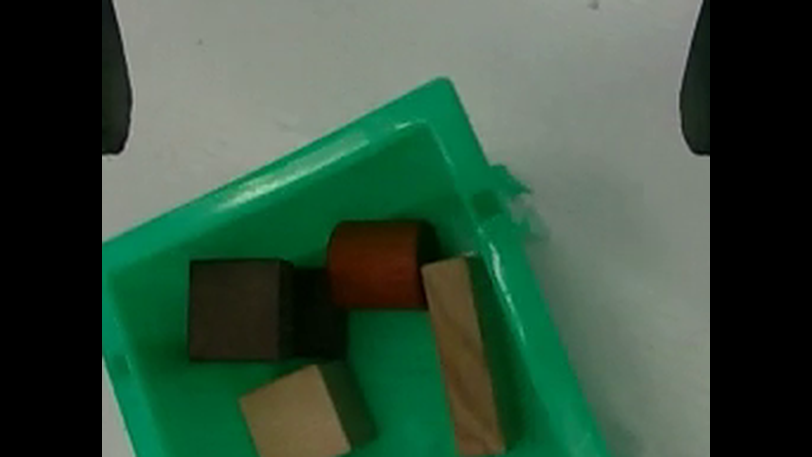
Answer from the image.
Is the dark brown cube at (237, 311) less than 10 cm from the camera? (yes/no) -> No
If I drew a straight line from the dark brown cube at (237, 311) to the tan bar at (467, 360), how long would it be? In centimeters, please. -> They're about 7.0 cm apart.
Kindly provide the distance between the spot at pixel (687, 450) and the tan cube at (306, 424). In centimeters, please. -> approx 12.0 cm
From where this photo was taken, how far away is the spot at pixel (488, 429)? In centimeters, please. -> About 27.6 cm.
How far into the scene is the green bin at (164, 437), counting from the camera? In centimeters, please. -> Around 26.6 cm.
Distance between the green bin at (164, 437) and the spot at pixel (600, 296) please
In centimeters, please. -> 14.2 cm or so.
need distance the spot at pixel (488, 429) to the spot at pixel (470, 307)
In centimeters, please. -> 3.7 cm
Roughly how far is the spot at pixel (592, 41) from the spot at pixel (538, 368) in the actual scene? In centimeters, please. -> approx 12.3 cm
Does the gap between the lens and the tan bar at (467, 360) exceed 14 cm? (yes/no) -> Yes
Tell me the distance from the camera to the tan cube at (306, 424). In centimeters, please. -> I'd estimate 29.5 cm.
